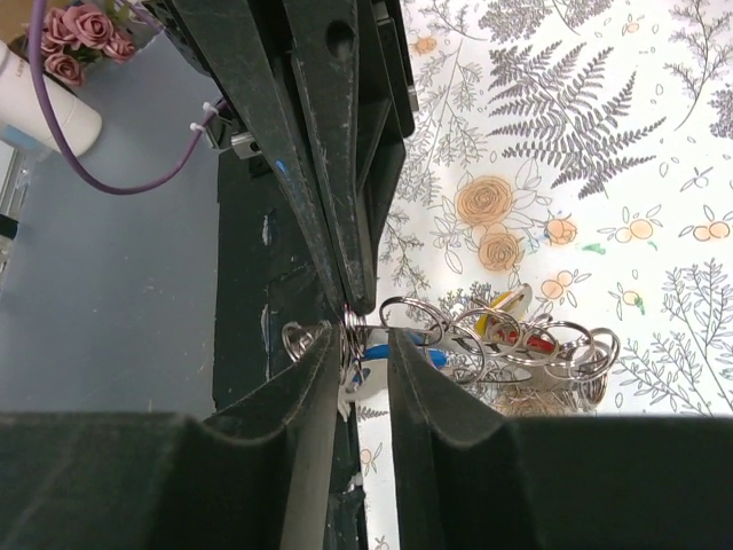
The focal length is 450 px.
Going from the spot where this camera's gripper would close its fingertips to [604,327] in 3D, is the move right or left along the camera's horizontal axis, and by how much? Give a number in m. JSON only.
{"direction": "right", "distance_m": 0.135}

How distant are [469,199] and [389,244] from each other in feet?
0.214

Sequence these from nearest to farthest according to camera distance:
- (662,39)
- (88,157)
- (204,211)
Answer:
(662,39) < (204,211) < (88,157)

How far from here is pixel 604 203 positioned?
0.906 feet

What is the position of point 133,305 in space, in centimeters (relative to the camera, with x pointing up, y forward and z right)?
(-2.5, 44.9, -23.4)

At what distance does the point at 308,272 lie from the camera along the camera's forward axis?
1.186 ft

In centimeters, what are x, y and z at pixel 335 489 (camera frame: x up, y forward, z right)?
(-13.5, 28.8, -2.1)

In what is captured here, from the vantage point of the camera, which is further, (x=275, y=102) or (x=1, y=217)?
(x=1, y=217)

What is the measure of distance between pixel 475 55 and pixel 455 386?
0.347 m

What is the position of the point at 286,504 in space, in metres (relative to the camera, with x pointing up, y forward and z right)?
(-0.035, 0.071, -0.013)

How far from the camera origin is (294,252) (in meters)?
0.376

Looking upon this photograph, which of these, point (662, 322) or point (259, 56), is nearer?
point (259, 56)

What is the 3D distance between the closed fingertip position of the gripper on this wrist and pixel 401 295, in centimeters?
16.9

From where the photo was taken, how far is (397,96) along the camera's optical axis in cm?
17.1

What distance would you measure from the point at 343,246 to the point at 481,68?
0.949 ft

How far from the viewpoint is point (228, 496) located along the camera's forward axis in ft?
0.159

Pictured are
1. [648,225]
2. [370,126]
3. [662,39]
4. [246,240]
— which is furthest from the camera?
[246,240]

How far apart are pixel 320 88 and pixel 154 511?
0.383 feet

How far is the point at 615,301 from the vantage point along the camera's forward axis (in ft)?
0.831

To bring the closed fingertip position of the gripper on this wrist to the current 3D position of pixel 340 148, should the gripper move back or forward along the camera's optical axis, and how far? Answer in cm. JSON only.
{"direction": "back", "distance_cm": 1.9}

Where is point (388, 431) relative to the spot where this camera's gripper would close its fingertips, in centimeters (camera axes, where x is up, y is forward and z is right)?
(-7.7, 13.6, 1.5)

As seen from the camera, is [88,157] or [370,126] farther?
[88,157]

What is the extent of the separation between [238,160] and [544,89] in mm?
290

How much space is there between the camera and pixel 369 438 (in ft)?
0.949

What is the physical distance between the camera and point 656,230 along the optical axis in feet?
0.842

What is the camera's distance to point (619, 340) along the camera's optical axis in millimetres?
241

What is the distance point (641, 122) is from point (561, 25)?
11.1cm
